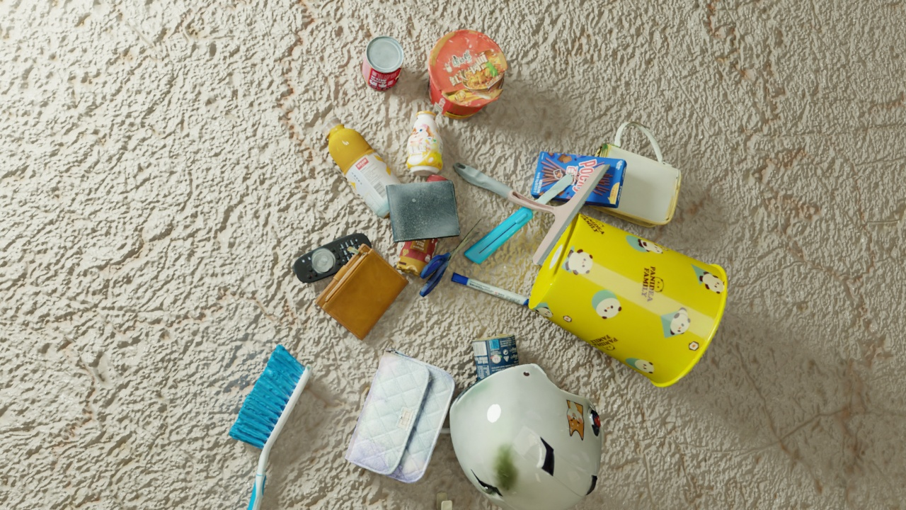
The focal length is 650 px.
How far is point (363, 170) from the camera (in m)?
1.074
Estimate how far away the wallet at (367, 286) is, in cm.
108.8
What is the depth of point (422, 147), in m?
1.106
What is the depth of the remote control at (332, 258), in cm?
110.0
